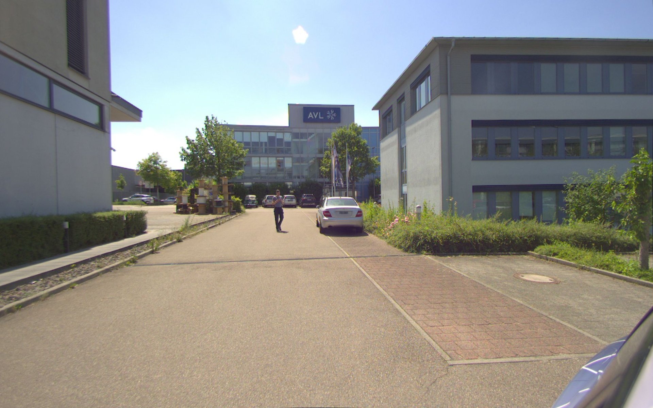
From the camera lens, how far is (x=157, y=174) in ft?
153

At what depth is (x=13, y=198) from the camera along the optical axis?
26.6 ft

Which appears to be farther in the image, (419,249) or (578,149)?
(578,149)

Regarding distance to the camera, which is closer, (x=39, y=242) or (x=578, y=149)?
(x=39, y=242)

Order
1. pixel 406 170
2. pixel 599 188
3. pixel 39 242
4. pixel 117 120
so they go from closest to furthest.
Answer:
pixel 39 242 → pixel 599 188 → pixel 117 120 → pixel 406 170

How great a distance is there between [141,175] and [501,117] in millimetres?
42713

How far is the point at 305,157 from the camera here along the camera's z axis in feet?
173

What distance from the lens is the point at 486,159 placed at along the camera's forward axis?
1697 centimetres

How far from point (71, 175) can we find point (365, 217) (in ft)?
35.4

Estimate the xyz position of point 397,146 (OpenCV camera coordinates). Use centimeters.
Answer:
(555, -377, 2477)

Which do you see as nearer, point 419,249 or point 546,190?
point 419,249

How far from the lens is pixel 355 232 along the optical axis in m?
13.3

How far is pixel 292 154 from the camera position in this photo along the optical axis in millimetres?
50588

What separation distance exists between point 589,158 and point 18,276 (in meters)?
22.3

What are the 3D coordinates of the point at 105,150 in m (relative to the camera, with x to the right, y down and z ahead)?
(-7.90, -1.74, 12.31)

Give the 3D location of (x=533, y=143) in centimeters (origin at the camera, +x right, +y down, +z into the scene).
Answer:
(1086, -278, 1737)

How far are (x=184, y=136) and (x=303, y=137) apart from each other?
19.4 meters

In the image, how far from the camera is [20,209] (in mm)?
8317

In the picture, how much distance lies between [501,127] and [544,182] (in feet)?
11.3

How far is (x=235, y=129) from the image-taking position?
4857 centimetres

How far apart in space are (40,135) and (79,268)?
4.58 m

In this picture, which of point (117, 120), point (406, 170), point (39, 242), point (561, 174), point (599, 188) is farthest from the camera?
point (406, 170)

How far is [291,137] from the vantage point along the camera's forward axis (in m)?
50.5
